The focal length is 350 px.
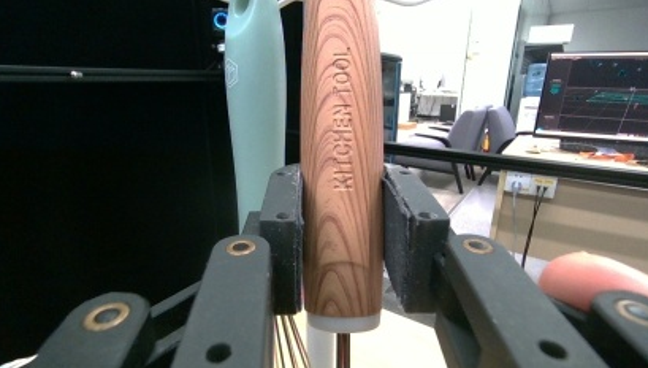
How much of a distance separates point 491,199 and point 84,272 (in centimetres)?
289.5

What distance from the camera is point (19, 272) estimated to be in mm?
917

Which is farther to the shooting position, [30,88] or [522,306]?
[30,88]

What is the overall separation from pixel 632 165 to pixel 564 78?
1.492 ft

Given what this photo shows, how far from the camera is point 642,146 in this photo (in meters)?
1.358

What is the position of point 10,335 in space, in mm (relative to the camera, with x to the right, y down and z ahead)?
(-858, 414, 929)

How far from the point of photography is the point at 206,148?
1.311 metres

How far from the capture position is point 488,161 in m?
1.025

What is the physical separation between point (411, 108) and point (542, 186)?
133.92 inches

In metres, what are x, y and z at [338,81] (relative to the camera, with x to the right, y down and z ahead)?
(0.004, -0.028, 0.094)

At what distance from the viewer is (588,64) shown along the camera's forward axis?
1374 mm

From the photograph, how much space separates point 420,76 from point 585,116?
3111 mm

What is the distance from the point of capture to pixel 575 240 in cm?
130.4

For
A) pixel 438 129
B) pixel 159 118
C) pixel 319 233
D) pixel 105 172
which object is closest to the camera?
pixel 319 233

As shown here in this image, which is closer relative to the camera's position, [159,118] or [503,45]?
[159,118]

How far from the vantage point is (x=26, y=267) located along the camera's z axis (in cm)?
92.5

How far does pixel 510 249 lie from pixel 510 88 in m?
3.057

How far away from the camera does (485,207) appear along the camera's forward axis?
2767 millimetres

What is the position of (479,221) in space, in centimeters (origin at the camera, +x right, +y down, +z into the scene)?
(112.2, 26.9, 249.5)

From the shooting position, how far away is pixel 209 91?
4.205 feet

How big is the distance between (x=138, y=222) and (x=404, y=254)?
4.118 ft

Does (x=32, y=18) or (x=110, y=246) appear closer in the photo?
(x=32, y=18)

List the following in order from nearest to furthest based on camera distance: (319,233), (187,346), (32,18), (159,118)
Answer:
1. (187,346)
2. (319,233)
3. (32,18)
4. (159,118)
